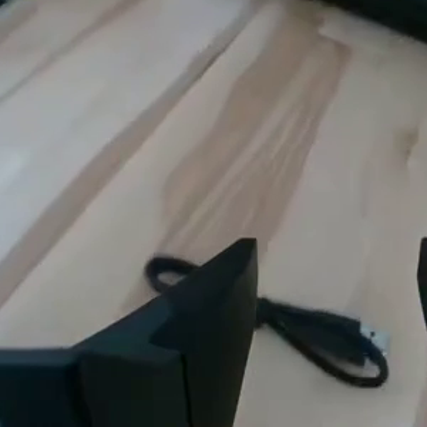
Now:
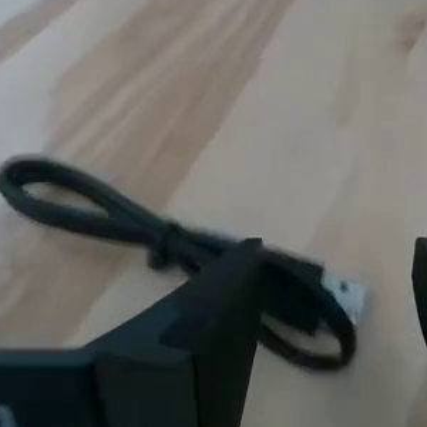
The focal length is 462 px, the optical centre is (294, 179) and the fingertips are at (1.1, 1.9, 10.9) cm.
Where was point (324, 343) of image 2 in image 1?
[370, 371]
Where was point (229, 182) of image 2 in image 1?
[294, 264]
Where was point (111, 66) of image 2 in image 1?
[201, 173]
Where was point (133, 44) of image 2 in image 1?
[214, 155]
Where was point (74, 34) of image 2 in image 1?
[171, 147]
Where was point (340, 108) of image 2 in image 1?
[362, 206]
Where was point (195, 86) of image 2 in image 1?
[262, 190]
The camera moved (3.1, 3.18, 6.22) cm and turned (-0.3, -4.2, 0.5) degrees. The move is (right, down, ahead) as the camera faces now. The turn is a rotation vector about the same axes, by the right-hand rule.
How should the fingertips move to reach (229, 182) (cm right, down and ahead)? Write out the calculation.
Same point in image 1: (294, 264)
Lens distortion: small
Corrected for the turn = (294, 264) rotated by (0.3, 4.2, -0.5) degrees = (329, 262)
Disparity in x = 329 - 229 = 100 px
Pixels from centre = 329 - 294 = 35 px
Depth = (focal length · move right - pixels from centre · move ahead) / disparity = (462 · 3.1 - 35 · 6.22) / 100 = (1432.2 - 217.7) / 100 = 1214.5 / 100 = 12.1 cm
Right of the camera = (x - centre x) · depth / focal length = (229 - 294) · 12.1 / 462 = -1.7 cm
Down from the camera = (y - centre y) · depth / focal length = (182 - 179) · 12.1 / 462 = 0.1 cm
Offset = (right, down, depth) - fingertips = (-1.7, 0.1, 12.1) - (1.1, 1.9, 10.9) = (-2.8, -1.8, 1.2) cm
Between the fingers? no
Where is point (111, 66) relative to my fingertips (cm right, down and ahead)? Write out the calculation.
Same point in image 1: (201, 173)
Lens distortion: small
Corrected for the turn = (201, 173) rotated by (0.3, 4.2, -0.5) degrees = (236, 171)
Disparity in x = 236 - 111 = 125 px
Pixels from centre = 236 - 294 = -58 px
Depth = (focal length · move right - pixels from centre · move ahead) / disparity = (462 · 3.1 - (-58) · 6.22) / 125 = (1432.2 - (-360.76)) / 125 = 1792.96 / 125 = 14.3 cm
Right of the camera = (x - centre x) · depth / focal length = (111 - 294) · 14.3 / 462 = -5.7 cm
Down from the camera = (y - centre y) · depth / focal length = (66 - 179) · 14.3 / 462 = -3.5 cm
Offset = (right, down, depth) - fingertips = (-5.7, -3.5, 14.3) - (1.1, 1.9, 10.9) = (-6.8, -5.4, 3.4) cm
Between the fingers? no
